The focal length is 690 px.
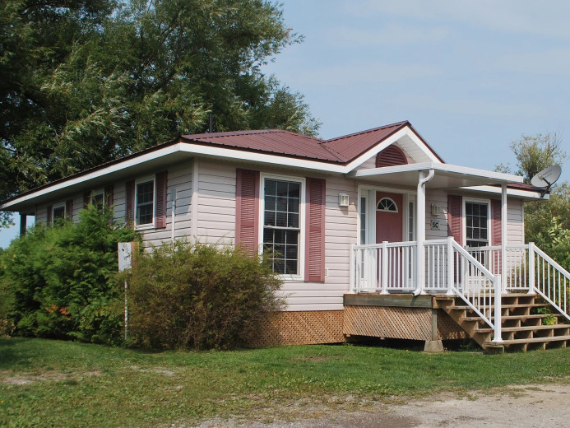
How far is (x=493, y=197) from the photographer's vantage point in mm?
15890

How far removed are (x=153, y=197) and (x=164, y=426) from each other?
7586mm

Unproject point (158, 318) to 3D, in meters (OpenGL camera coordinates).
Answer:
(-1.95, -1.60, -10.59)

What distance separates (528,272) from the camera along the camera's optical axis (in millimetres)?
13826

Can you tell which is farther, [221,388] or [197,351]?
[197,351]

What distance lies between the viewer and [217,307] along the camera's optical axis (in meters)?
10.8

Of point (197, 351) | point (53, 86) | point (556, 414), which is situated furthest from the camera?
point (53, 86)

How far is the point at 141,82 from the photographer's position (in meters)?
26.2

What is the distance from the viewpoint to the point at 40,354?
994cm

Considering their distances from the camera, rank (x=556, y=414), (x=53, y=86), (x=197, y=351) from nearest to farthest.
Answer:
1. (x=556, y=414)
2. (x=197, y=351)
3. (x=53, y=86)

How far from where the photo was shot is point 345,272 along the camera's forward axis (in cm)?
1316

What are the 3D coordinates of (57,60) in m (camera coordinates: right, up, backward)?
(-8.07, 5.46, -24.51)

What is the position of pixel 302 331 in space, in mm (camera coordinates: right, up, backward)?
(313, -2122, -12411)

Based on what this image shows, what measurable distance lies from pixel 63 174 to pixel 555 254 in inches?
577

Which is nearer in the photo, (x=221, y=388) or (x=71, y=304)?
(x=221, y=388)

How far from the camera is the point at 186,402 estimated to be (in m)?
6.76

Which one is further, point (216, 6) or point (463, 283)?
point (216, 6)

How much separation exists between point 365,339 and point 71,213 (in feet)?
25.6

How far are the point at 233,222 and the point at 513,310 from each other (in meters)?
5.35

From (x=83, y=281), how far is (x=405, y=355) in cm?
577

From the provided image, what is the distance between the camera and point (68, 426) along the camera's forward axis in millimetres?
5849

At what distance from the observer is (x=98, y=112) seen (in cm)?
2189

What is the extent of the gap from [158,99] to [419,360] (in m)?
16.7
